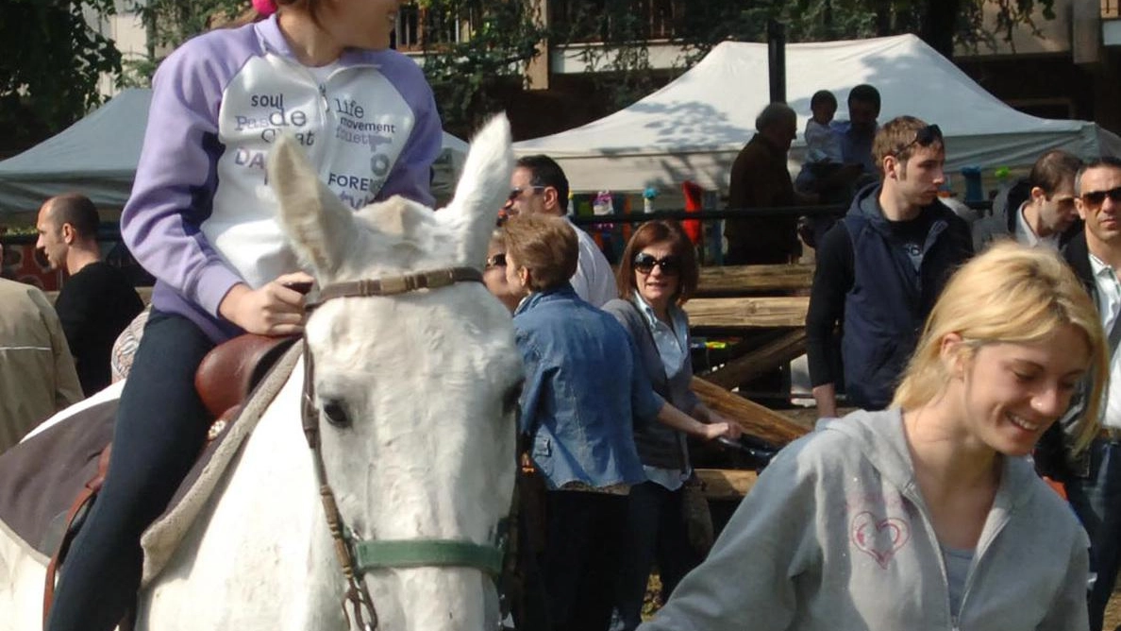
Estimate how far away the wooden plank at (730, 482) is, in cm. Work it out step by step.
Edges: (695, 473), (758, 475)
Real span ≈ 32.0 cm
Span in the image = √((758 − 695)² + (475 − 473)²) = 63 px
Focal length ≈ 1630 px
Distance from the camera = focal length × real span ÷ span in the image = 1630 × 32.0 ÷ 63 = 827.9 cm
